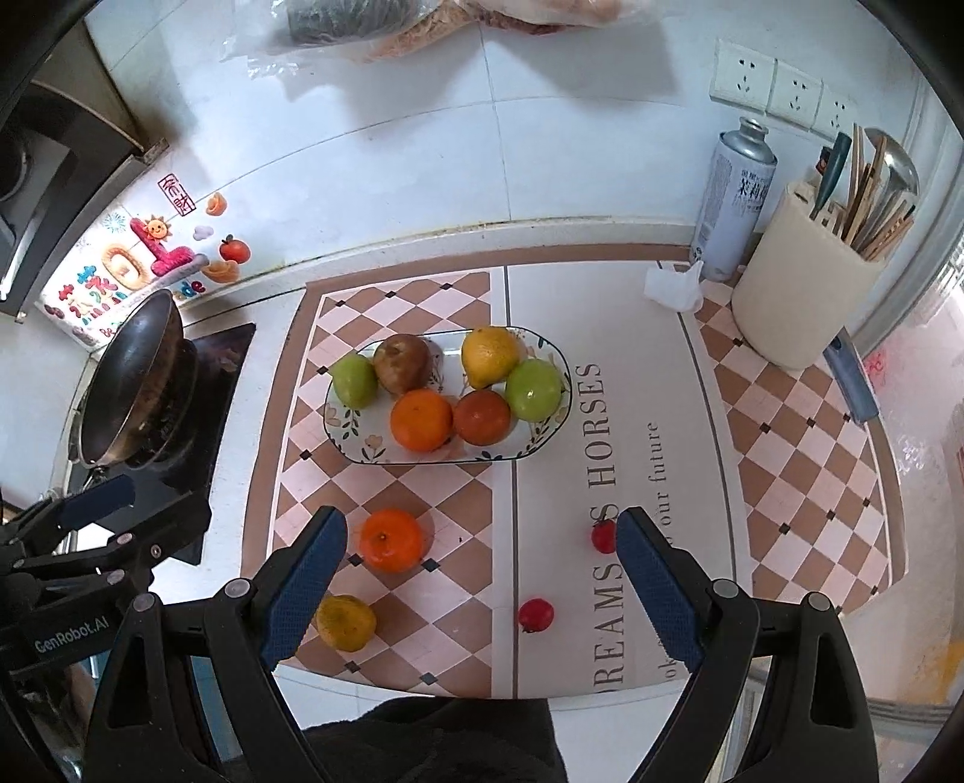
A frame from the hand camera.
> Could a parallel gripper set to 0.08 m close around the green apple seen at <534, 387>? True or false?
True.
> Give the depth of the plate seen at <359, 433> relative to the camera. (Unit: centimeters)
41.5
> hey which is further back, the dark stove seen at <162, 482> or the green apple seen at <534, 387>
dark stove
